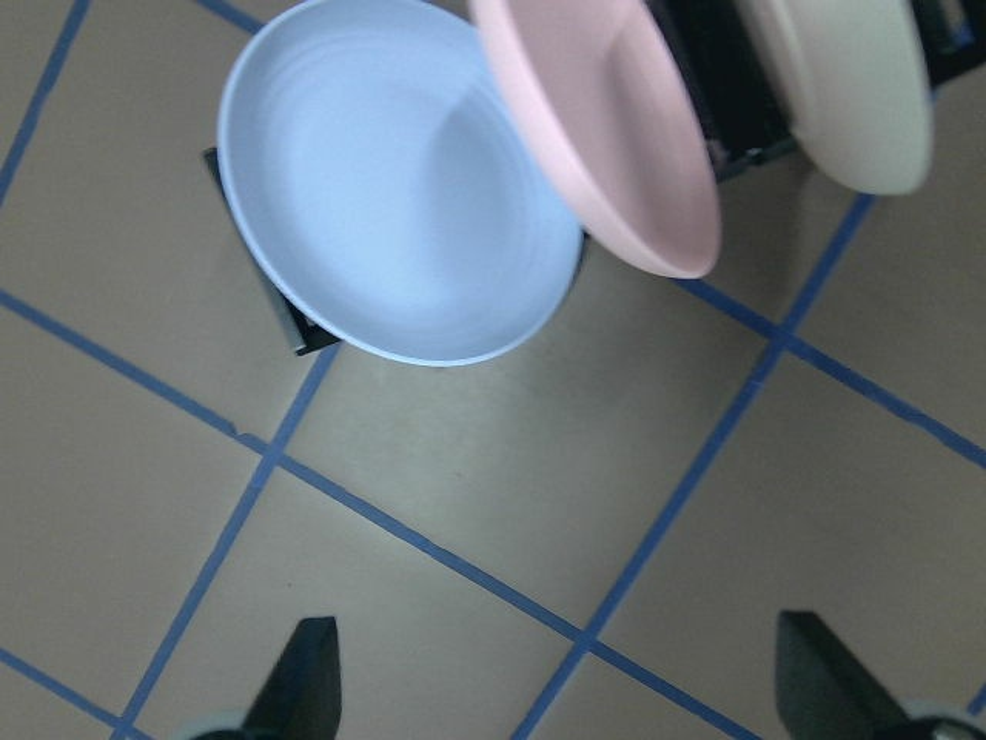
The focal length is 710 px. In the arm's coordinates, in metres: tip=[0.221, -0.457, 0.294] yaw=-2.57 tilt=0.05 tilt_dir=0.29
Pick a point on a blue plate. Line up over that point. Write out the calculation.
Blue plate: at (395, 201)
Where the gripper would land: (544, 414)
Offset right in the picture ≈ -0.083 m
Offset up in the picture ≈ 0.131 m
Picture right, in the arm's axes = (cos(yaw), sin(yaw)) = (cos(-2.57), sin(-2.57)) = (-0.841, -0.541)
Picture up, in the arm's axes = (-sin(yaw), cos(yaw)) = (0.541, -0.841)
Move = offset right · picture right + offset up · picture up = -0.083 · (-0.841, -0.541) + 0.131 · (0.541, -0.841) = (0.141, -0.065) m
Target = tip + move = (0.221, -0.457) + (0.141, -0.065) = (0.362, -0.522) m
Length of the move = √(0.141² + (-0.065)²) = 0.155 m
Lined up before moving (within 0.02 m)? 0.155 ≥ 0.02, so no
